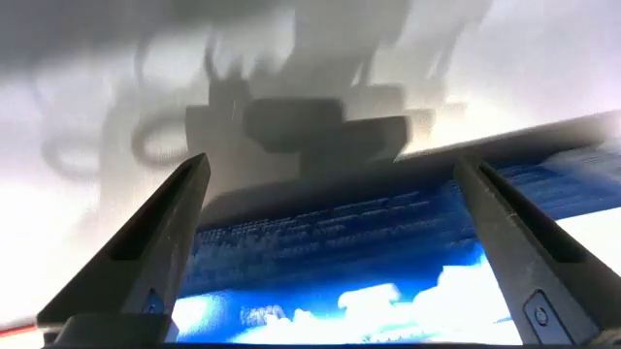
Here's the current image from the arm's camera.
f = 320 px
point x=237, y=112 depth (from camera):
154 mm
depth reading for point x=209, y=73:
148 mm
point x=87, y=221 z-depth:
166 mm
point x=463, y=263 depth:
116 mm
